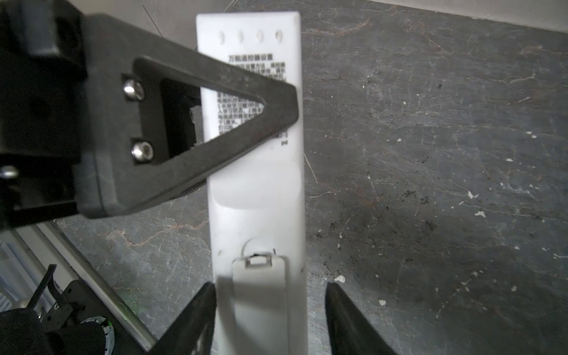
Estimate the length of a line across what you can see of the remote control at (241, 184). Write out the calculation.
True span ~ 4.6 cm
Opposite edges: (207, 185), (303, 183)
Span in the image = sqrt((303 - 207)**2 + (185 - 183)**2) = 96 px
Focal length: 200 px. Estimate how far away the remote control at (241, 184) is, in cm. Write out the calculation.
Depth = focal length * true span / span in the image = 200 * 4.6 / 96 = 9.6 cm
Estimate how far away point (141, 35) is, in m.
0.07
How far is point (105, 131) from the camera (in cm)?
6.9
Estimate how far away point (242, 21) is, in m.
0.09
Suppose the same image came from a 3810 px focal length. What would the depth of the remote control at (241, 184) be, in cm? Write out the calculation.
Depth = focal length * true span / span in the image = 3810 * 4.6 / 96 = 182.6 cm
